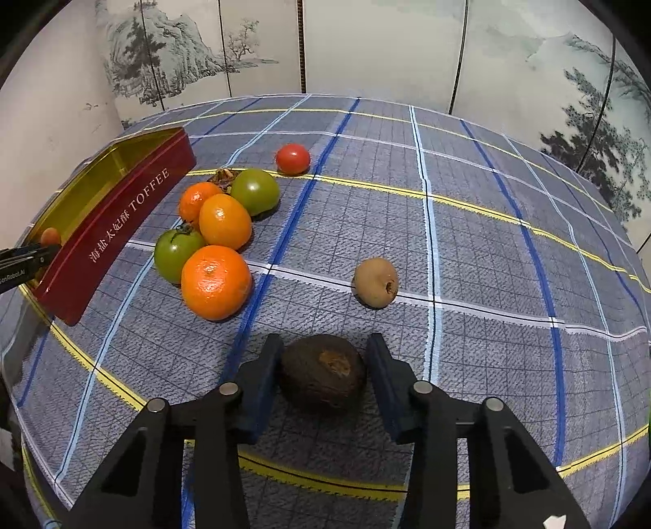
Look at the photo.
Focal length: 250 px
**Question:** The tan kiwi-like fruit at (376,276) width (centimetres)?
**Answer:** About 2.4 cm.

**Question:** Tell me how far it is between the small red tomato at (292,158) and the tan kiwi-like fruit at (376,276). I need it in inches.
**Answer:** About 5.5 in apart.

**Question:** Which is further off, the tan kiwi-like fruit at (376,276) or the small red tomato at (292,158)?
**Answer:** The small red tomato is more distant.

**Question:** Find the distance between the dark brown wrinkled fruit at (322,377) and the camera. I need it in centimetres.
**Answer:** Close to 9.4 cm.

